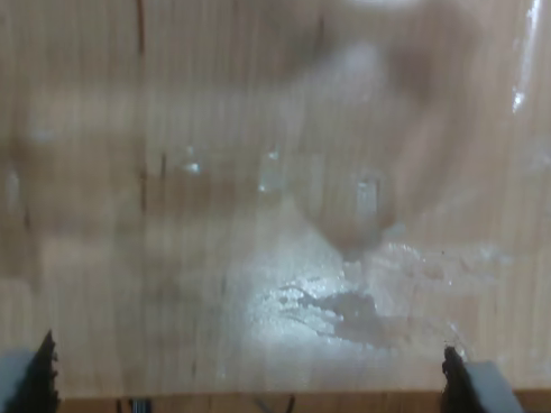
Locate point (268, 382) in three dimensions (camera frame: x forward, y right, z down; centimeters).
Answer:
(18.1, -0.2, 4.6)

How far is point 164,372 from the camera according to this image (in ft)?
0.578

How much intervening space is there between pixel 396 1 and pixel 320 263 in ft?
0.215

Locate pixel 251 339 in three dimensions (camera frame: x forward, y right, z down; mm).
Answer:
(177, -6, 34)

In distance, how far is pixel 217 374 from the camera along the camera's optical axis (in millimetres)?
178

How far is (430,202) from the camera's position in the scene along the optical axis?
0.173m

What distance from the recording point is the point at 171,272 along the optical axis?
0.168 meters

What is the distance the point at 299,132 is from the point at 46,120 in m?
0.058

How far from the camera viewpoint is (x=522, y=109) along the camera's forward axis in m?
0.170

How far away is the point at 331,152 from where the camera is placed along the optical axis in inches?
6.52

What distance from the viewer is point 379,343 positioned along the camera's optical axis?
0.601 feet

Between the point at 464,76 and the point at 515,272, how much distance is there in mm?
55

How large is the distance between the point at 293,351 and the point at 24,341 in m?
0.068

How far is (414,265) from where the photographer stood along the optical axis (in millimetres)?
178

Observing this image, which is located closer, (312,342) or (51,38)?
(51,38)

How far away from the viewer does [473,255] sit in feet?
0.590

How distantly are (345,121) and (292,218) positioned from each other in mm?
27

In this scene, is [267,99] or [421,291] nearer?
[267,99]

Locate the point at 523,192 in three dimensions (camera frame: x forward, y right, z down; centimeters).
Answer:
(17.7, 6.3, -0.4)
